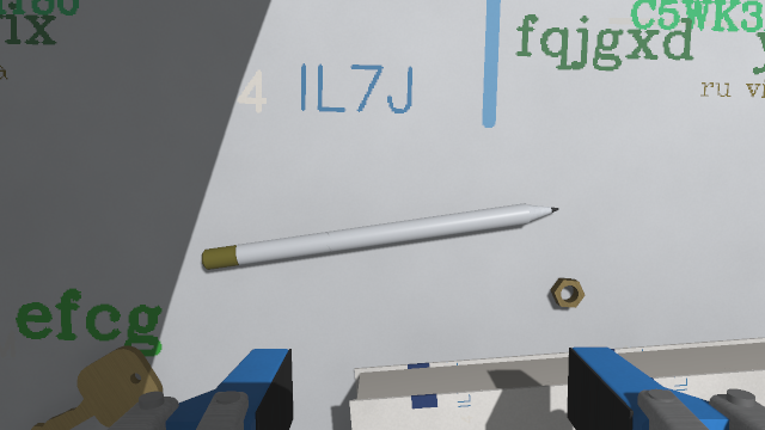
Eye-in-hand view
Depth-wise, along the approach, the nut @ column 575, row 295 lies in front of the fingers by 0.053 metres.
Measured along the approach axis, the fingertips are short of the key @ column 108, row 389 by 0.049 metres.
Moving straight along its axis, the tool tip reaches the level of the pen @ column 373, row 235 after 0.048 metres.
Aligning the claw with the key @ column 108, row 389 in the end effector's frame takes 0.114 metres left and 0.026 metres down.
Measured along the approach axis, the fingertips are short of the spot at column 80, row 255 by 0.055 metres.
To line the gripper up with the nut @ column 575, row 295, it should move 0.057 metres right and 0.009 metres up.
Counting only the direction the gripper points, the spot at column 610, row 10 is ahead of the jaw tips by 0.059 metres.
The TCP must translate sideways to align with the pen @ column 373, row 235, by 0.016 metres left.
